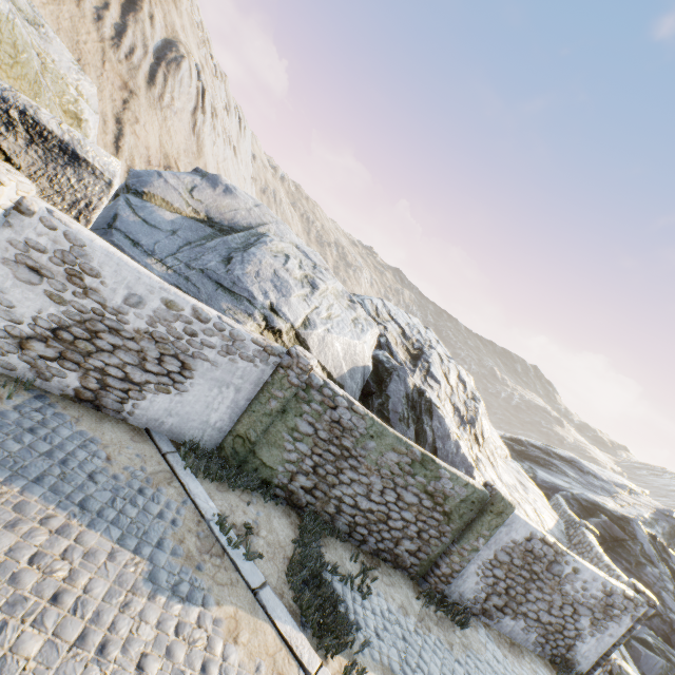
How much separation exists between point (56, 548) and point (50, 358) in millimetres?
3501

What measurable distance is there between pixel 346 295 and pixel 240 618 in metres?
10.3

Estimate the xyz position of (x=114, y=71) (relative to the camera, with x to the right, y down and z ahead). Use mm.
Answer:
(-15191, -18136, 22984)

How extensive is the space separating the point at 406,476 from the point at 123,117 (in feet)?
91.1

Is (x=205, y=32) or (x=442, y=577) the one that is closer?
(x=442, y=577)

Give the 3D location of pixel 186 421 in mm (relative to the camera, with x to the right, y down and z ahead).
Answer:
(-3348, 1855, 7465)

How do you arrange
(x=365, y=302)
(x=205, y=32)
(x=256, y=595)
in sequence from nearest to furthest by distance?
(x=256, y=595) → (x=365, y=302) → (x=205, y=32)

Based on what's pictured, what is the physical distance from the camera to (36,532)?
438cm

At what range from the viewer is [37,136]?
6156 millimetres

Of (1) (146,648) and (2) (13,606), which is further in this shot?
(1) (146,648)

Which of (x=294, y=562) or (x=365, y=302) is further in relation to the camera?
(x=365, y=302)

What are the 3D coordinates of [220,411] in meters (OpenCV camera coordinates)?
(-2.63, 1.68, 7.61)

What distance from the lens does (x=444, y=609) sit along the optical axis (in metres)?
8.30

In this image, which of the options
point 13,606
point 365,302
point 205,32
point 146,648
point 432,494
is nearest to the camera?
point 13,606

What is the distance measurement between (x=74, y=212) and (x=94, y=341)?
286 centimetres

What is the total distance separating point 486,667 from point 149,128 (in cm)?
3269

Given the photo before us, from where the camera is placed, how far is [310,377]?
7.63 m

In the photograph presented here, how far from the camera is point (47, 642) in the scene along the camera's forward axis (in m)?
3.59

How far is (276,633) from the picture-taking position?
5273mm

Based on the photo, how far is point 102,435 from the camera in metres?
6.40

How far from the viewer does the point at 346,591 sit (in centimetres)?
698

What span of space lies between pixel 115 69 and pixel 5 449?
2892 cm

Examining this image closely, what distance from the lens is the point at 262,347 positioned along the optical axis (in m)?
7.38
